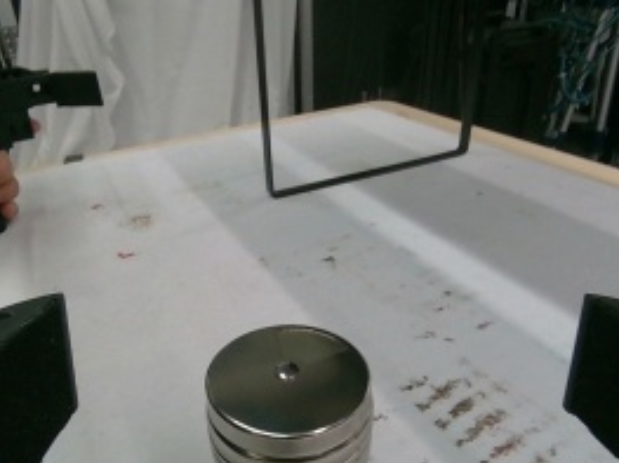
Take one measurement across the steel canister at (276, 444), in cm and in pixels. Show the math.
True size: about 3.7 cm
Edge pixels: (213, 444), (368, 444)
Size in pixels = 368 - 213 = 155 px
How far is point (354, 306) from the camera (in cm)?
28.1
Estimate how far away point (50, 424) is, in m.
0.082
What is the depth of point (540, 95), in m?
1.937
